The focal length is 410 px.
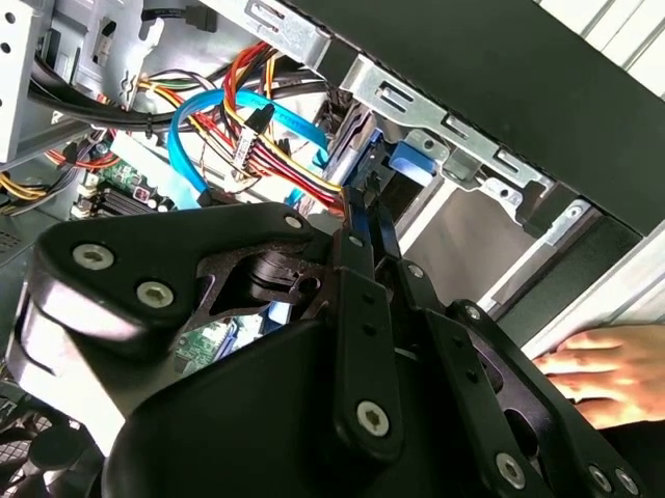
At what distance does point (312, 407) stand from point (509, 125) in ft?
0.359

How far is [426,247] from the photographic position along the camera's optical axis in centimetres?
30.9

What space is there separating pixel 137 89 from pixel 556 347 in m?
0.419

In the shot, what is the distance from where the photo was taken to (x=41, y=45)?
26.9cm

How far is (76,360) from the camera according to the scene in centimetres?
6.6

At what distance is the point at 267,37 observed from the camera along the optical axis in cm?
12.7

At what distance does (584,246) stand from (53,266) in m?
0.164

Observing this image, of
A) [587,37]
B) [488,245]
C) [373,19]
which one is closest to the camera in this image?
[373,19]

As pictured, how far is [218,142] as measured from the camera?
240 millimetres

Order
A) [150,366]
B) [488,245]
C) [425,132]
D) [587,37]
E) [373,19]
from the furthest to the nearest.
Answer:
[587,37]
[488,245]
[425,132]
[373,19]
[150,366]

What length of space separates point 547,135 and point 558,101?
11 mm

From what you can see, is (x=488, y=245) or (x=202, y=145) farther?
(x=202, y=145)

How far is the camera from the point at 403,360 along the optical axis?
0.302 ft

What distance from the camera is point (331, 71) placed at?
131mm

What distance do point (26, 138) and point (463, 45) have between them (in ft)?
0.758

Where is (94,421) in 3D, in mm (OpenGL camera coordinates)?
(-39, -29, -68)

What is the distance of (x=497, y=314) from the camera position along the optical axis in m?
0.171

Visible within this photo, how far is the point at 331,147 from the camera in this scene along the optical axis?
0.771ft

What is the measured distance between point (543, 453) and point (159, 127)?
25.9 cm

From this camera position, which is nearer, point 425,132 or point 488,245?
point 425,132

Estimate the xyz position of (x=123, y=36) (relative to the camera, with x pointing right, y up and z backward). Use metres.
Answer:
(-0.117, 0.118, -0.228)

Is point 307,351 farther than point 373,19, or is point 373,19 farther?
point 373,19

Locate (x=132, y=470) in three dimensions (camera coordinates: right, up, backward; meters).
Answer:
(-0.025, -0.028, -0.050)
